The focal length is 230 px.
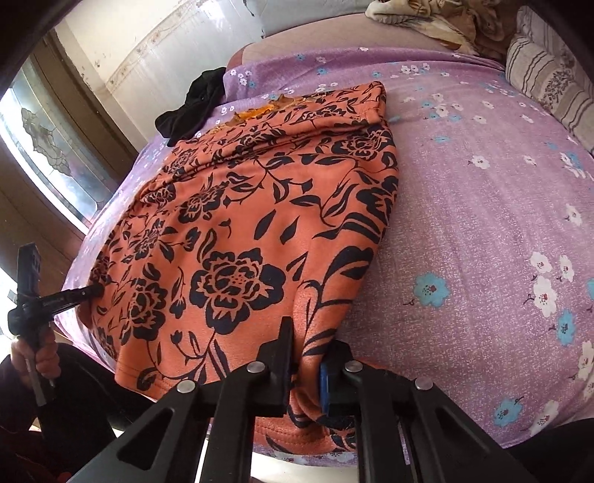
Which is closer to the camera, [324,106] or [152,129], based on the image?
[324,106]

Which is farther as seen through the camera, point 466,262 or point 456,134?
point 456,134

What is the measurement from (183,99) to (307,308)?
4.088 feet

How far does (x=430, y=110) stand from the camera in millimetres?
233

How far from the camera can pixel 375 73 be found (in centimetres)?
37.3

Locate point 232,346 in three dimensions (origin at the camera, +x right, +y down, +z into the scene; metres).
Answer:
(-0.042, 0.051, 0.128)

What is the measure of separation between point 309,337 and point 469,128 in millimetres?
297

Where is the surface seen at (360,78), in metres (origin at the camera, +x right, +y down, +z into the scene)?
(0.134, -0.412, 0.378)

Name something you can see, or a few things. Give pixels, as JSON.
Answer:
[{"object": "striped pillow", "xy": [549, 88]}]

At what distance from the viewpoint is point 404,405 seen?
6.2 centimetres

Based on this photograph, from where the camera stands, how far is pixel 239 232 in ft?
0.642

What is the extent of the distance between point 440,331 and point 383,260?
5.8 centimetres

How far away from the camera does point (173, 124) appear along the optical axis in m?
0.548

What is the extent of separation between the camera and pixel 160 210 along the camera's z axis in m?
0.286

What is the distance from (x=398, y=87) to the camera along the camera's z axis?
1.018ft

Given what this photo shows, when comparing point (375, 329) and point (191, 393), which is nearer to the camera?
point (191, 393)

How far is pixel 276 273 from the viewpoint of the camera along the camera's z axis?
0.504ft

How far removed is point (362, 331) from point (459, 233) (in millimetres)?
95
